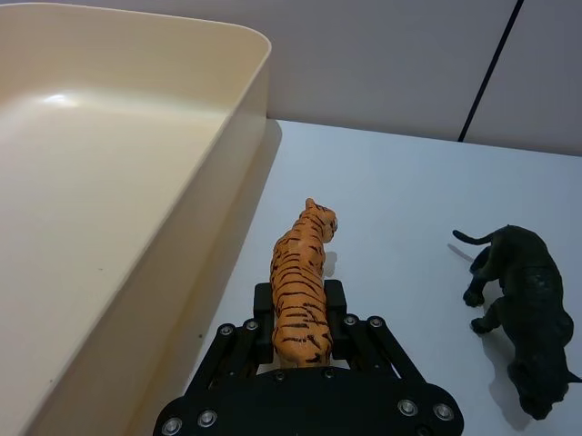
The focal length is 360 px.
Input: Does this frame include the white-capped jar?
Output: no
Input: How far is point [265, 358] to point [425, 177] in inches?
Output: 7.9 in
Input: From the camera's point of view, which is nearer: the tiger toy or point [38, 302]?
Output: the tiger toy
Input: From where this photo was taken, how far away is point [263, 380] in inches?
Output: 4.4 in
